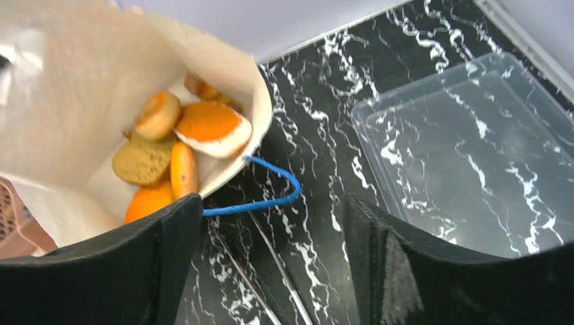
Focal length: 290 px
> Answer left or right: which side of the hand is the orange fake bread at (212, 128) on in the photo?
Left
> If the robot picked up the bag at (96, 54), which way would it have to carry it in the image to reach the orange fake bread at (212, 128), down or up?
Down
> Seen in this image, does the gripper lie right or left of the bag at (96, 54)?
Right
